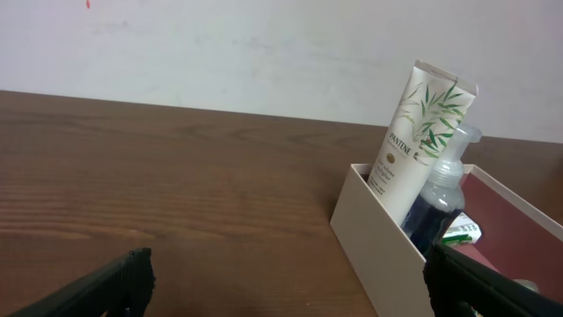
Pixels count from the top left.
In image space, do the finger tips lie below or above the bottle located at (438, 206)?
In the camera image, the finger tips are below the bottle located at (438, 206).

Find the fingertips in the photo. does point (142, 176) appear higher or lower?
Point (142, 176) is higher in the photo.

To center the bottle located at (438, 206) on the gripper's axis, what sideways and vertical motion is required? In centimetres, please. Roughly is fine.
It's 15 centimetres right and 9 centimetres down in the gripper's frame.

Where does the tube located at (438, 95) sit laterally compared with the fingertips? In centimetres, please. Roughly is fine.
It's 12 centimetres right.

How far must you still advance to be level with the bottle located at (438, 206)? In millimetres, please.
Around 157 millimetres forward.

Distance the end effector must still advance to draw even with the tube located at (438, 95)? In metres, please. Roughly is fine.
Approximately 0.16 metres.

